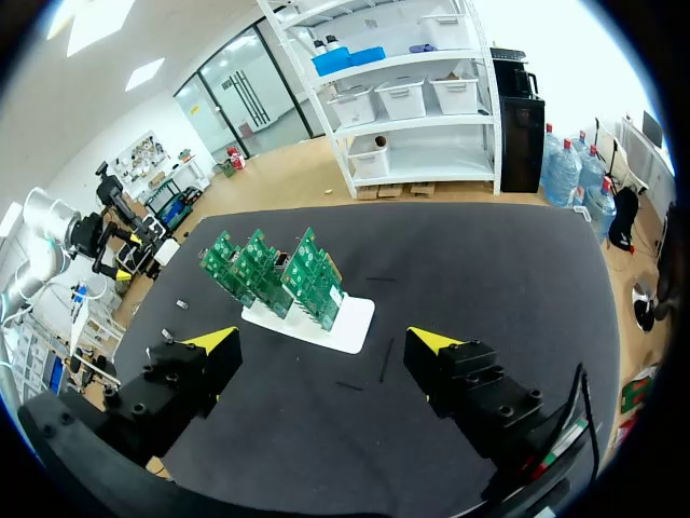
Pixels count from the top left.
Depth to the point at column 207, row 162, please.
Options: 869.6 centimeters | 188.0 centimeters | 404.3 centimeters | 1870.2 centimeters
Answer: 404.3 centimeters
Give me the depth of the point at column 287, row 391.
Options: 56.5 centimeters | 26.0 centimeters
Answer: 26.0 centimeters
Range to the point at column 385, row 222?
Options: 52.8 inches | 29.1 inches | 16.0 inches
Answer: 16.0 inches
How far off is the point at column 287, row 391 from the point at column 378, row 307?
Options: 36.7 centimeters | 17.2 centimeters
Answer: 17.2 centimeters
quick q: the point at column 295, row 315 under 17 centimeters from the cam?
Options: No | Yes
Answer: No
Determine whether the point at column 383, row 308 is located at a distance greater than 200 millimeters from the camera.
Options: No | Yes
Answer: Yes
